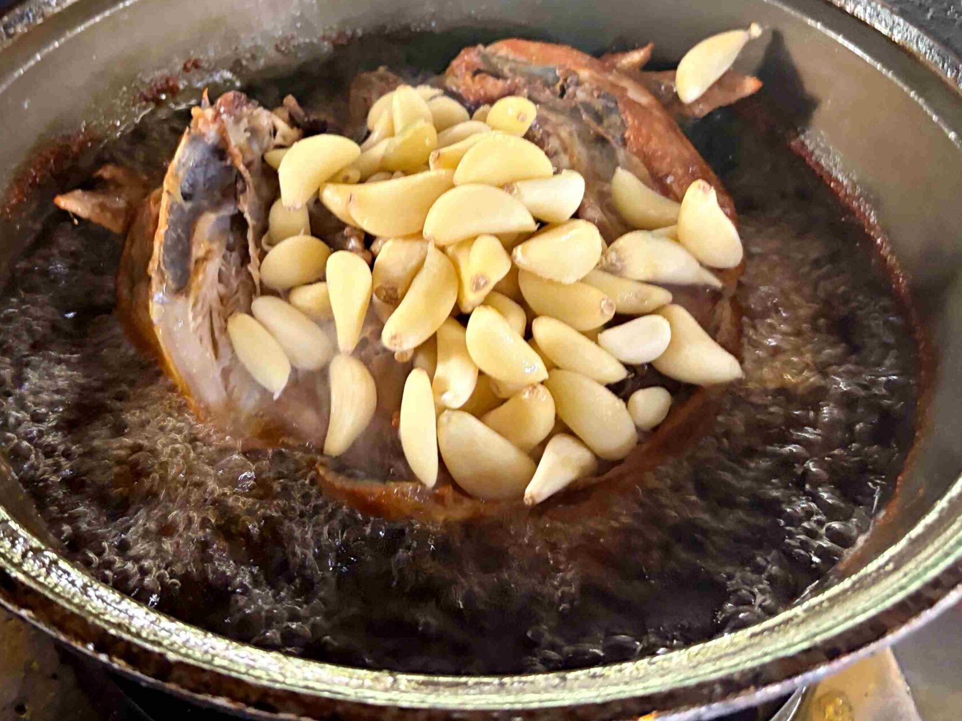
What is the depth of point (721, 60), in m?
0.386
